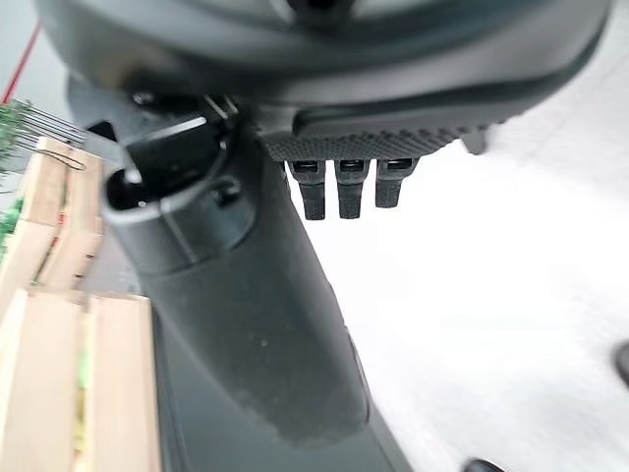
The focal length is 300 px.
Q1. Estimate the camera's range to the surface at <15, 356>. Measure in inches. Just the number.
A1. 12

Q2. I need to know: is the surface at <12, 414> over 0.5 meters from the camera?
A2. no

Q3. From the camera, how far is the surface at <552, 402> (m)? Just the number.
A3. 0.43

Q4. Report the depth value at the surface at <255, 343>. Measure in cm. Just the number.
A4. 7

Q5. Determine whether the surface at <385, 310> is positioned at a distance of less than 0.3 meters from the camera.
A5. no

